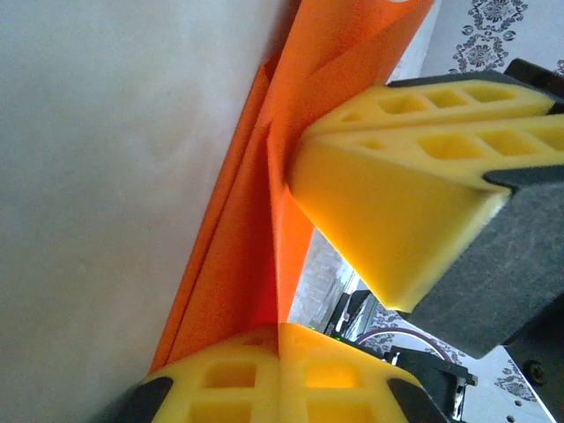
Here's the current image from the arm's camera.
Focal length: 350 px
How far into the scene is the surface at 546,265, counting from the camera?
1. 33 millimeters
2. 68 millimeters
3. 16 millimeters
2
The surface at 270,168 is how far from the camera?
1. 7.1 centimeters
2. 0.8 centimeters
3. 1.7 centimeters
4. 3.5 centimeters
1
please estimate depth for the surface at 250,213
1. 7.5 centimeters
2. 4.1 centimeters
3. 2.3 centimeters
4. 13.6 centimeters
1
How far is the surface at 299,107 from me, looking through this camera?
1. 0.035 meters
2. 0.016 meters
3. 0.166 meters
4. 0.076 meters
4
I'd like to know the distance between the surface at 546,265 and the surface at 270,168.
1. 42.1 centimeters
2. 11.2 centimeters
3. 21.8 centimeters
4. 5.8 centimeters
4
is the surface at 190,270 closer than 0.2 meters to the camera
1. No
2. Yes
2
